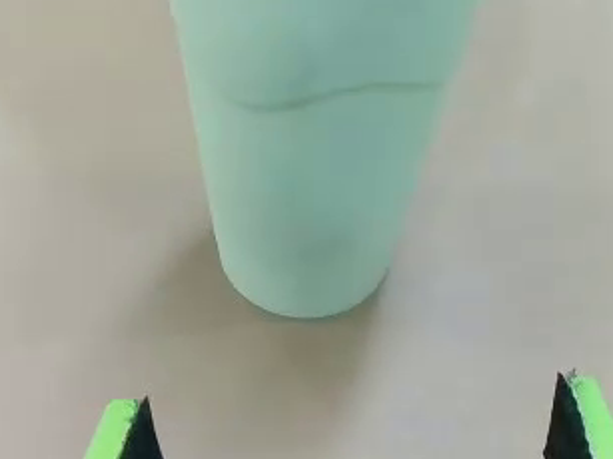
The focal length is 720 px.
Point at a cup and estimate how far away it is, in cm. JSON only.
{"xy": [328, 56], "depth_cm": 15.5}
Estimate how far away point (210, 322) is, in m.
0.257
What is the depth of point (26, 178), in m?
0.298
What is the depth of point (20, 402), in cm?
23.2
